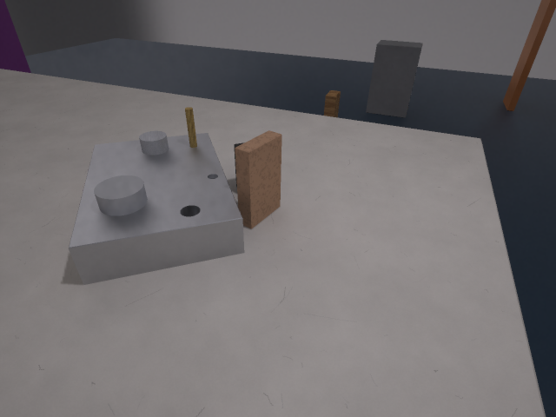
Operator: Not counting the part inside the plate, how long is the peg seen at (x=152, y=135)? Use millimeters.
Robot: 15
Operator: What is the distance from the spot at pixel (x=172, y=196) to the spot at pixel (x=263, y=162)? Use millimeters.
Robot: 82
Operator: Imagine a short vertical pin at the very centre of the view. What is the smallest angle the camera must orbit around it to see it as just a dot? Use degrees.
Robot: 56
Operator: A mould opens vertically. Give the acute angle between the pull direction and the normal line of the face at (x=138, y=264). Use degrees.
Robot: 90
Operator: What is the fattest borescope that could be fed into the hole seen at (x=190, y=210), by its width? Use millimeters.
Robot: 16
